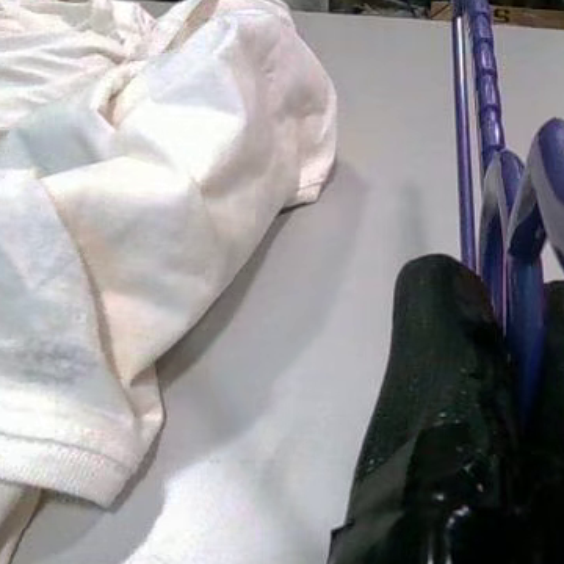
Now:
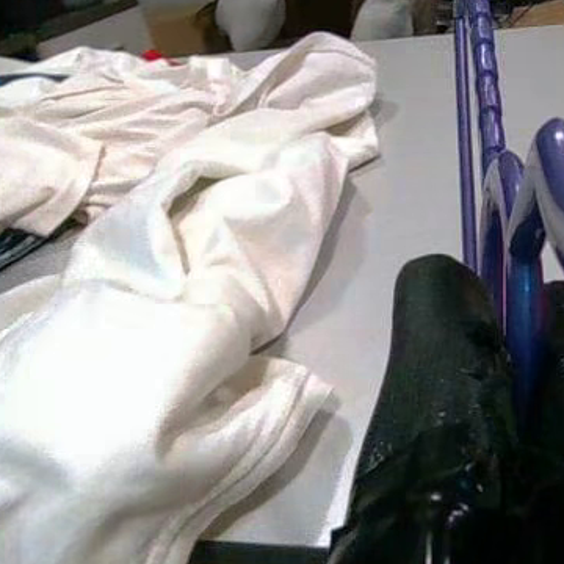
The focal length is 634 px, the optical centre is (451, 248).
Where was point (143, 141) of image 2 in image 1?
[31, 84]
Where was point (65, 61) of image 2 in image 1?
out of view
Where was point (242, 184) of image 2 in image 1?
[165, 146]
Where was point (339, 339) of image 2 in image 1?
[274, 335]
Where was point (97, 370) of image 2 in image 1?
out of view
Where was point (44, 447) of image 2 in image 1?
out of view
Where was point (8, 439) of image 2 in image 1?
out of view
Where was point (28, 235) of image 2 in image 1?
out of view
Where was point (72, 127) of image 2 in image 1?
out of view
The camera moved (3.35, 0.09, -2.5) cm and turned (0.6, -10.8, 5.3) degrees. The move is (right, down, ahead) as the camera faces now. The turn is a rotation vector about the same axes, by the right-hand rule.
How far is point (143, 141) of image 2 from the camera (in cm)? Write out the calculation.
Same point in image 1: (31, 84)
Lens distortion: small
With the camera's turn undone = (31, 84) rotated by (-0.6, 10.8, -5.3) degrees = (175, 137)
Shift in x = 175 - 143 = 32 px
Pixels from centre = 175 - 451 = -276 px
Depth = (focal length * move right - pixels from centre * move ahead) / shift = (634 * 3.35 - (-276) * (-2.5)) / 32 = (2123.9 - 690) / 32 = 1433.9 / 32 = 44.8 cm
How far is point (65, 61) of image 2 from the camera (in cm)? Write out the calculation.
Same point in image 1: out of view, so can't triangulate
Depth ≈ 68.5 cm
